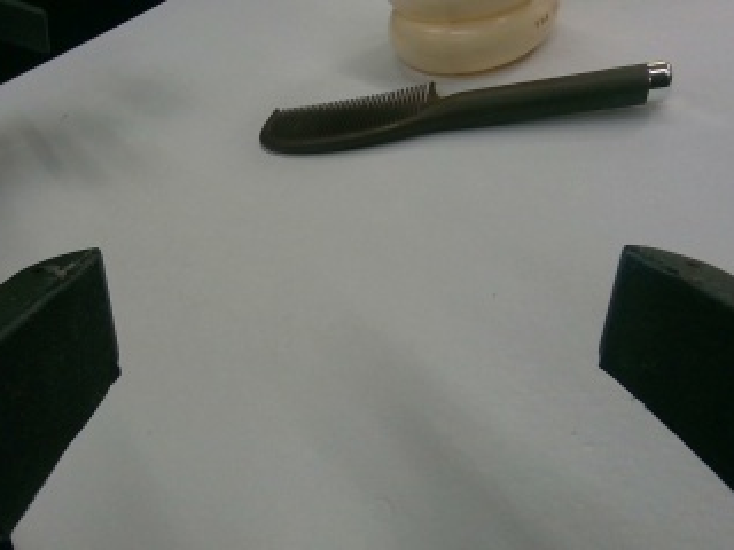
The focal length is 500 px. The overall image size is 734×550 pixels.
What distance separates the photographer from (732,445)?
0.076 meters

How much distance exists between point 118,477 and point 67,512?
20 mm

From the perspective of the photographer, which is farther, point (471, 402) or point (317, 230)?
point (317, 230)

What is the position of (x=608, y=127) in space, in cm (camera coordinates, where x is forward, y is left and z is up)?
(25.1, -11.6, 7.2)

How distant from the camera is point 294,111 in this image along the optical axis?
31.2 centimetres

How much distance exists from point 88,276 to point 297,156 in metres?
0.232

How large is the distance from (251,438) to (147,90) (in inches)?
13.04

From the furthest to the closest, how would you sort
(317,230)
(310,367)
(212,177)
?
(212,177)
(317,230)
(310,367)

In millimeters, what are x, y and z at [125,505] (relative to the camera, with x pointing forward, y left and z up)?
(165, 84, -80)

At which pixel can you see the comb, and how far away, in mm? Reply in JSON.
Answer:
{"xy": [446, 106], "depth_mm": 268}

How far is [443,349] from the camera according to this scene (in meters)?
0.185

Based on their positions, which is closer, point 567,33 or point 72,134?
point 567,33

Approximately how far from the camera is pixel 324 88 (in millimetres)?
335

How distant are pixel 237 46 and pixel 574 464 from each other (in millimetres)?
400

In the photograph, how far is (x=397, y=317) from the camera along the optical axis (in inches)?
7.78

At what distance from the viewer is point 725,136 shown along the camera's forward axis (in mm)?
231

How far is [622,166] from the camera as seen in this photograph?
23.1 centimetres

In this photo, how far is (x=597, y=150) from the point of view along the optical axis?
241mm
